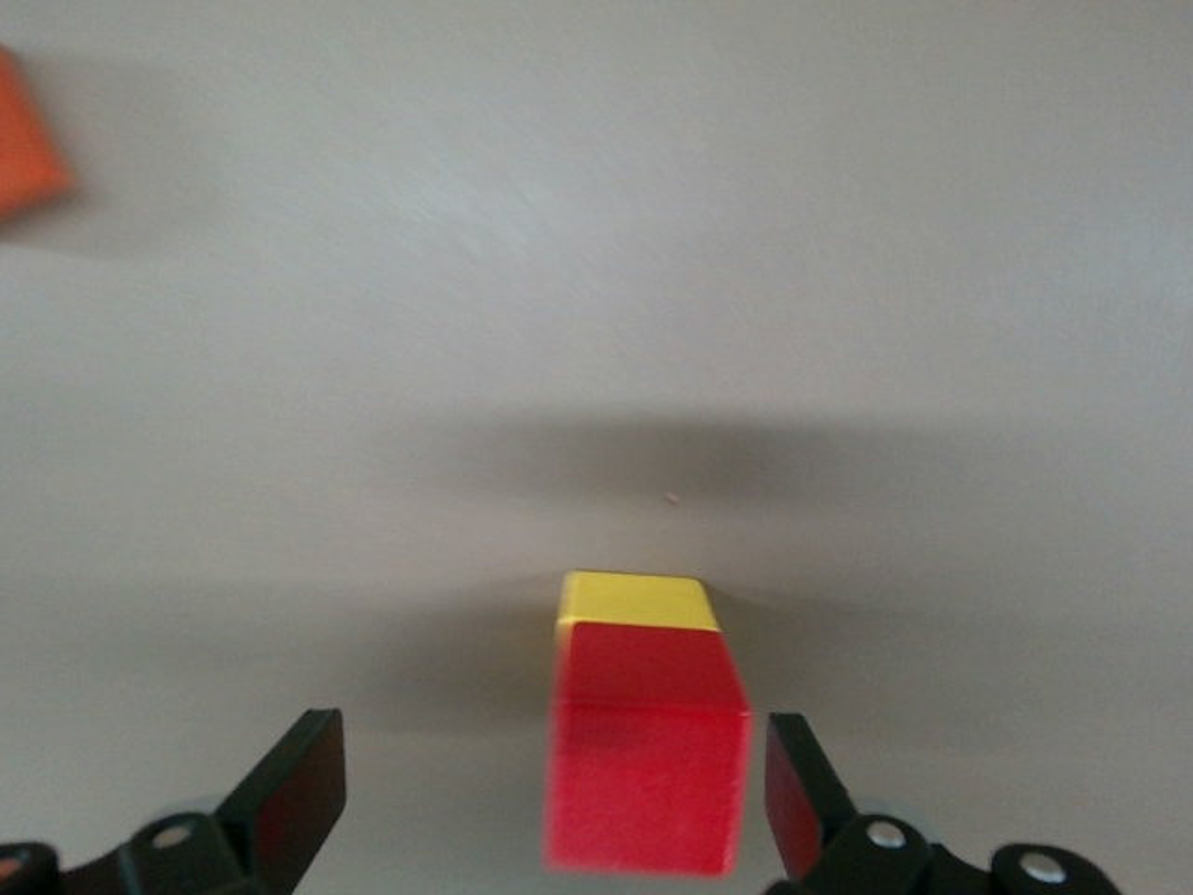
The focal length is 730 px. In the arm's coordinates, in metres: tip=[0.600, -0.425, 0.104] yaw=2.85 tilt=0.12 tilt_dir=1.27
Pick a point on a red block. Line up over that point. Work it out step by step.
Red block: at (647, 703)
Where the gripper would land: (563, 672)
Error right in the image ≈ 0.021 m
Error up in the image ≈ -0.003 m
Image right, in the arm's axes = (cos(yaw), sin(yaw)) = (cos(2.85), sin(2.85)) = (-0.958, 0.287)
Image up, in the arm's axes = (-sin(yaw), cos(yaw)) = (-0.287, -0.958)
Move = error right × image right + error up × image up = 0.021 × (-0.958, 0.287) + (-0.003) × (-0.287, -0.958) = (-0.019, 0.009) m
Goal = tip + move = (0.600, -0.425) + (-0.019, 0.009) = (0.581, -0.416) m
Length of the move = √((-0.019)² + 0.009²) = 0.021 m
Already lined up (within 0.02 m)? 0.021 ≥ 0.02, so no
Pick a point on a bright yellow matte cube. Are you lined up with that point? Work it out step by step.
Bright yellow matte cube: at (610, 597)
Where the gripper would land: (563, 672)
Error right in the image ≈ 0.013 m
Error up in the image ≈ -0.005 m (measured parallel to the ground, though from here the point appears above the landing spot)
Image right, in the arm's axes = (cos(yaw), sin(yaw)) = (cos(2.85), sin(2.85)) = (-0.958, 0.287)
Image up, in the arm's axes = (-sin(yaw), cos(yaw)) = (-0.287, -0.958)
Move = error right × image right + error up × image up = 0.013 × (-0.958, 0.287) + (-0.005) × (-0.287, -0.958) = (-0.011, 0.009) m
Goal = tip + move = (0.600, -0.425) + (-0.011, 0.009) = (0.589, -0.416) m
Length of the move = √((-0.011)² + 0.009²) = 0.014 m
Lined up (within 0.02 m)? 0.014 < 0.02, so yes
